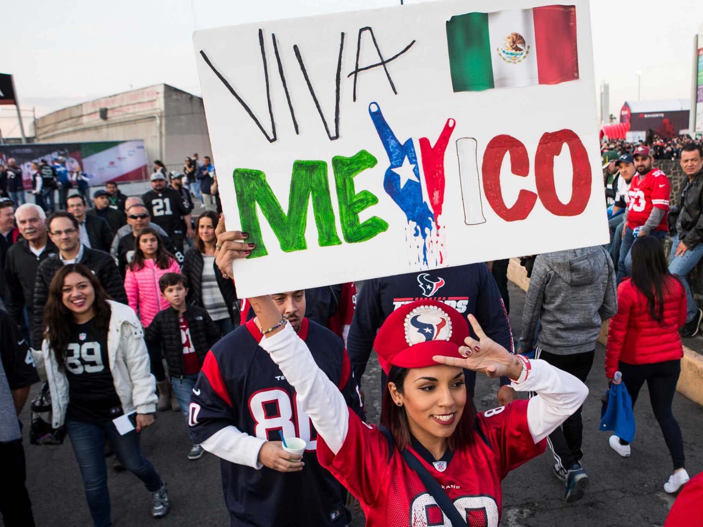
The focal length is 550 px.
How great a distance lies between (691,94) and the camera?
33930 millimetres

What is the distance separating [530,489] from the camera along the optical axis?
391 centimetres

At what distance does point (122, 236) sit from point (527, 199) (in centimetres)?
566

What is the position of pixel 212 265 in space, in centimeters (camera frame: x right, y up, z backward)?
(-141, -2, -562)

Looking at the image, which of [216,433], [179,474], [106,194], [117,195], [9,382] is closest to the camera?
[216,433]

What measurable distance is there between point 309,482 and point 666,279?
2767 millimetres

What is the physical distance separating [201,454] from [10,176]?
18577 millimetres

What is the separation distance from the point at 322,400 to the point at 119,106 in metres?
38.9

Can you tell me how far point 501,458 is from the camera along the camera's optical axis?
195 centimetres

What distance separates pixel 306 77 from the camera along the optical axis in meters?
1.78

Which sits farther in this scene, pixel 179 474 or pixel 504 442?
pixel 179 474

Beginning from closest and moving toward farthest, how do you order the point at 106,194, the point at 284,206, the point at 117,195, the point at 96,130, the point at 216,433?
1. the point at 284,206
2. the point at 216,433
3. the point at 106,194
4. the point at 117,195
5. the point at 96,130

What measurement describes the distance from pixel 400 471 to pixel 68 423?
258cm

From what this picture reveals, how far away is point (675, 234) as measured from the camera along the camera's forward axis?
24.6ft

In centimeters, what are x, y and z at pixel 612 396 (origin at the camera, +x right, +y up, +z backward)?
(182, -93, -384)

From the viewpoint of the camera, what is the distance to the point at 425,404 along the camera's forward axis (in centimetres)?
180

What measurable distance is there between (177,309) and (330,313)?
5.22 feet

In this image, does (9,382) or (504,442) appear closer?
(504,442)

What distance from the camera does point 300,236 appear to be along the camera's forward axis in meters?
1.81

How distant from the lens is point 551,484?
155 inches

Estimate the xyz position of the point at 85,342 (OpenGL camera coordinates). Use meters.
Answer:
(-1.69, -0.50, -3.51)

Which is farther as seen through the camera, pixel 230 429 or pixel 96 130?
pixel 96 130

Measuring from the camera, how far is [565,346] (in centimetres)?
370
